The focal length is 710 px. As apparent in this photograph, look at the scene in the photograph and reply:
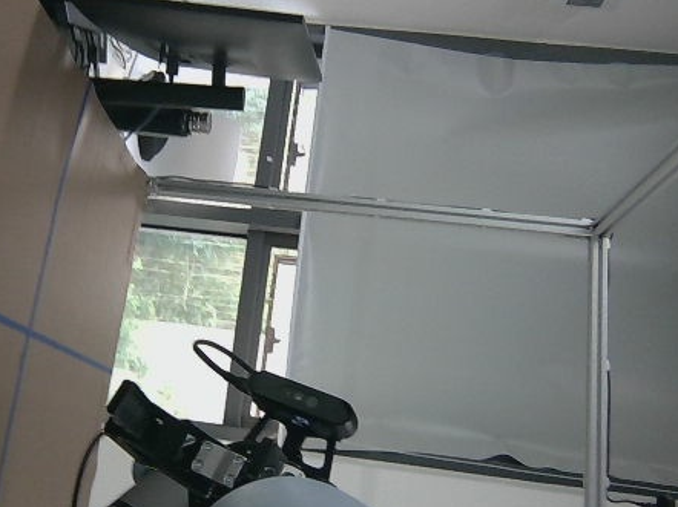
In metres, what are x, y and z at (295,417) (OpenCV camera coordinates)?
(-0.034, 0.126, 0.541)

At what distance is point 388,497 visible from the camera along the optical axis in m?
2.451

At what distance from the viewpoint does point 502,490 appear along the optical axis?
8.124ft

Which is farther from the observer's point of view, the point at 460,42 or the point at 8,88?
the point at 460,42

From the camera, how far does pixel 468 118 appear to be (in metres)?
2.964

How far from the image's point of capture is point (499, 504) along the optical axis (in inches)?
96.96

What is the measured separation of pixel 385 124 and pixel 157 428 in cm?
255.1

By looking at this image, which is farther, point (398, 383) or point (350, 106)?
point (350, 106)

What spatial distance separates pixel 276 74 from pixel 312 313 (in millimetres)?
1541

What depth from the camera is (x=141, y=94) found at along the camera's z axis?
1.159 meters

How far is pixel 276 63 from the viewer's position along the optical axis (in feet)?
3.842

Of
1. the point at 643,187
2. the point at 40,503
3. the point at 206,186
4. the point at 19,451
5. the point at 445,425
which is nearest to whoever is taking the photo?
the point at 19,451

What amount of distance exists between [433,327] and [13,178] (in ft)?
6.518

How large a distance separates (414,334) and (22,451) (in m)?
1.838

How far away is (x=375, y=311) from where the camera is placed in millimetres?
2688

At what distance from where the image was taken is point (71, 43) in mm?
1124

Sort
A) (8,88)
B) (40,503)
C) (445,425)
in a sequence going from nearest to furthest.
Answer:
1. (8,88)
2. (40,503)
3. (445,425)

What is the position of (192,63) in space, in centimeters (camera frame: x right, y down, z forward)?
(-24.2, -31.4, 117.6)

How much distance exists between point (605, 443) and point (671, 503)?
0.140 metres

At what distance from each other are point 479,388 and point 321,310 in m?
0.643

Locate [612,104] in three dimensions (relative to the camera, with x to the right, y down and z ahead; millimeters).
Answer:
(1096, -597, 2998)

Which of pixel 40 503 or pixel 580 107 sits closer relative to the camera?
pixel 40 503

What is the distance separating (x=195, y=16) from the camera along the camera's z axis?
3.124 feet
